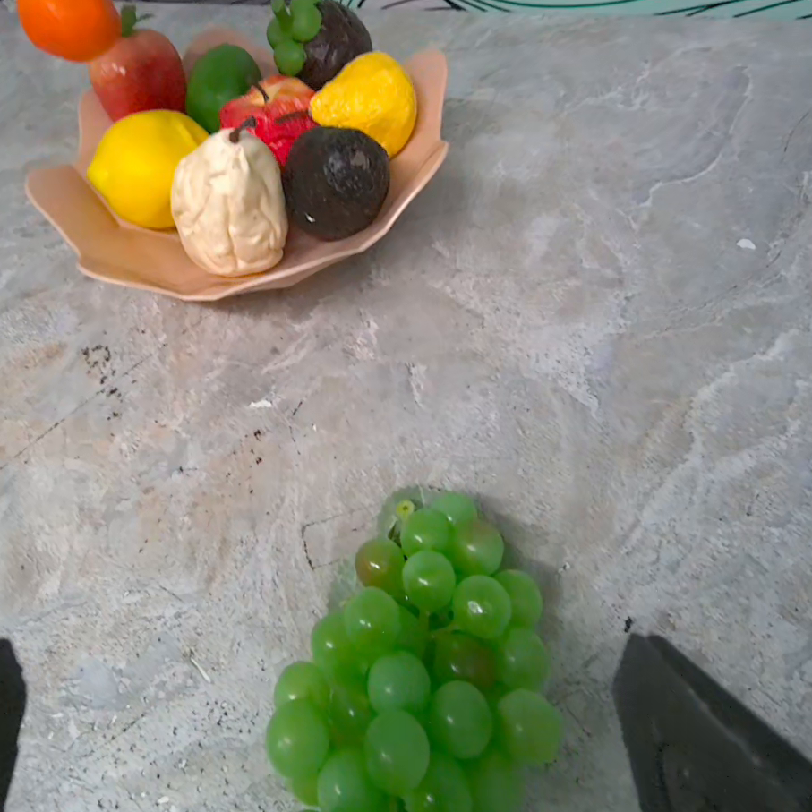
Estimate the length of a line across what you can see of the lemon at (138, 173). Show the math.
Real size ≈ 6.5 cm
Endpoints: (122, 218), (162, 109)
Size in the image = sqrt((162 - 122)^2 + (218 - 109)^2) = 116 px
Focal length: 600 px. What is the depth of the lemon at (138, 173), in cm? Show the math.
Depth = focal length * real size / size in the image = 600 * 6.5 / 116 = 33.6 cm
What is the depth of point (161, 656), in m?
0.240
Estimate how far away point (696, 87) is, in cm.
42.1
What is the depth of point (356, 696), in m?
0.181
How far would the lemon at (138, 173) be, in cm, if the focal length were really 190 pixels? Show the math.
Depth = focal length * real size / size in the image = 190 * 6.5 / 116 = 10.6 cm
